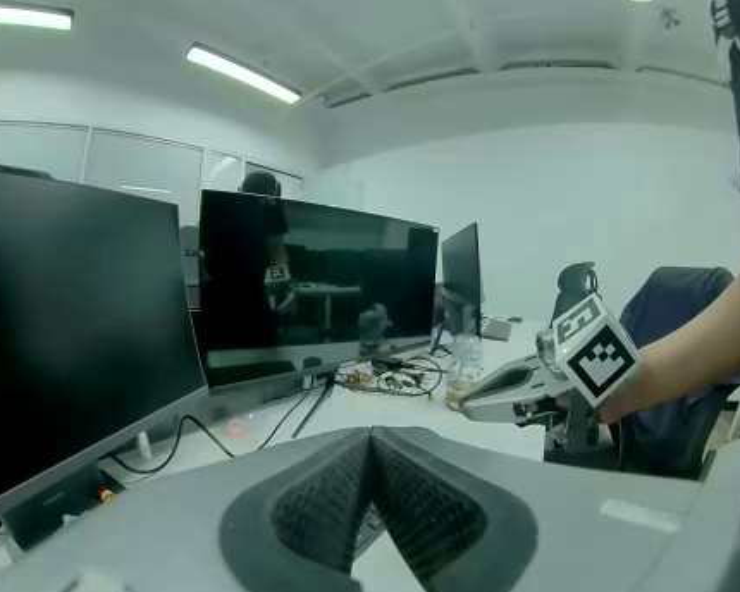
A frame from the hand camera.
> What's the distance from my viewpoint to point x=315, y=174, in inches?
About 142.6 inches
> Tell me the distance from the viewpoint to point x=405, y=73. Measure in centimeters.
About 273.2 centimeters
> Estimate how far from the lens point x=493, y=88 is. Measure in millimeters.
About 2319 millimeters
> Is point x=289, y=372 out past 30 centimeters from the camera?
Yes
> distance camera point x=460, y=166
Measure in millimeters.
About 2573 millimeters
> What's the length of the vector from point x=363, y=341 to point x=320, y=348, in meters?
About 0.118 meters
